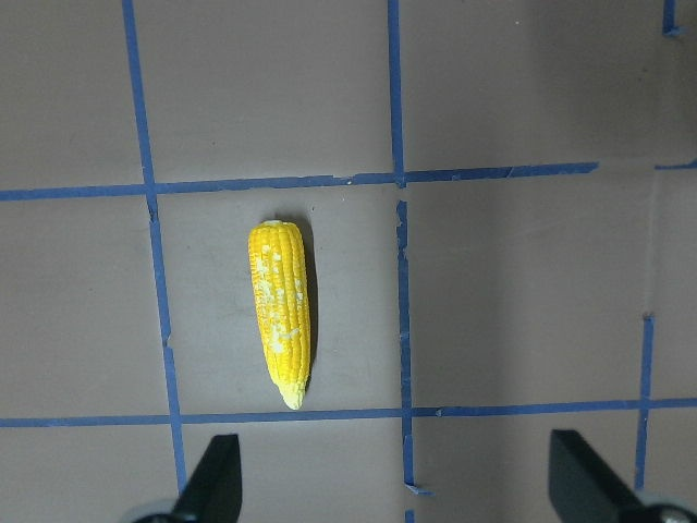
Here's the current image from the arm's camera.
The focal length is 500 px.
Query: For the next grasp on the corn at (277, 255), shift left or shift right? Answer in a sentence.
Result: Aligning the TCP with the corn at (277, 255) requires a shift to the left.
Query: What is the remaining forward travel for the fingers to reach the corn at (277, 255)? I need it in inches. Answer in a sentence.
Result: The forward distance from the fingertips along the gripper's axis to the corn at (277, 255) is 11.3 inches.
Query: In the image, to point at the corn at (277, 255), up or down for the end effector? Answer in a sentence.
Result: In this camera frame, the fingers aim at the corn at (277, 255) once they move up.
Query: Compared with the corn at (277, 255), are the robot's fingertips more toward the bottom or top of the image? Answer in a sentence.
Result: The robot's fingertips are nearer the bottom of the image than the corn at (277, 255).
